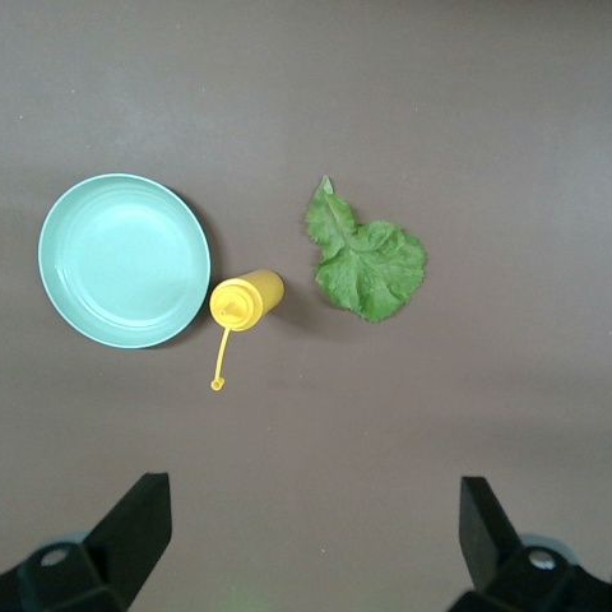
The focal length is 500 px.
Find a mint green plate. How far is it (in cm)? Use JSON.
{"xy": [124, 258], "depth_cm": 57.6}
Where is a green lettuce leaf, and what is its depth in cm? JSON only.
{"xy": [370, 273], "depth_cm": 56.3}
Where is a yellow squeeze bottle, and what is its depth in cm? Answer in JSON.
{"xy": [245, 298], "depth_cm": 43.1}
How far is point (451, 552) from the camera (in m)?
0.630
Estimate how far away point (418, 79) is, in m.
0.536
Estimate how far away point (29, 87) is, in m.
0.553
